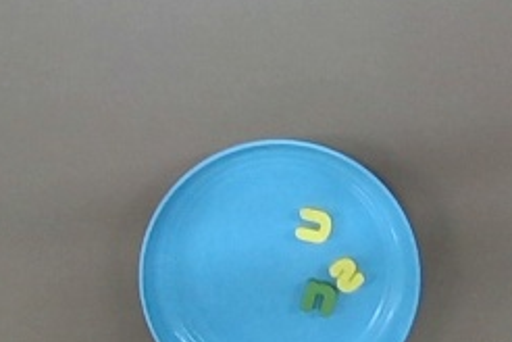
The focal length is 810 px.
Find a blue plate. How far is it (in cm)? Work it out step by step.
Position in the image: (227, 270)
Edge pixels: (140, 277), (419, 277)
Apparent size = 419 - 140 = 279 px
True size ≈ 19.8 cm
Distance = focal length · true size / apparent size = 810 · 19.8 / 279 = 57.5 cm
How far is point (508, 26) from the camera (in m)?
0.575
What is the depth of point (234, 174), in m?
0.580
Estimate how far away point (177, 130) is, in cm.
58.4
